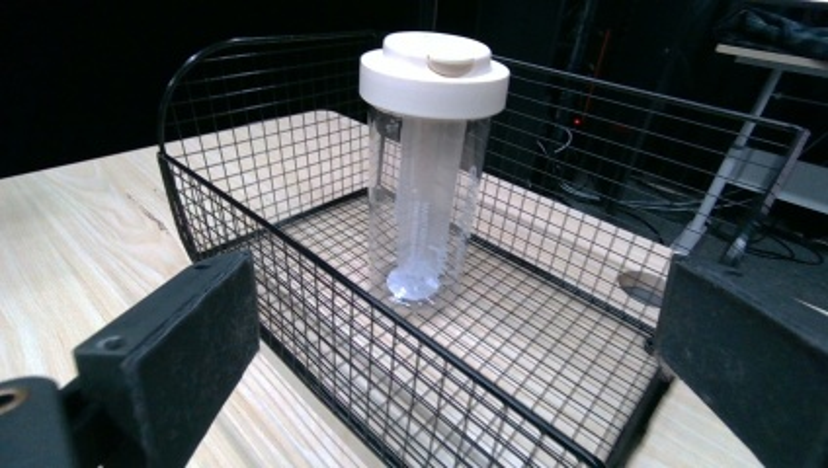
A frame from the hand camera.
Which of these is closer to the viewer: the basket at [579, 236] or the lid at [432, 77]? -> Looks like the lid.
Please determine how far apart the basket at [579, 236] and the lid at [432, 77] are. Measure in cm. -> 26.9 cm or so.
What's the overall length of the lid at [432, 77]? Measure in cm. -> Roughly 7.8 cm at its longest.
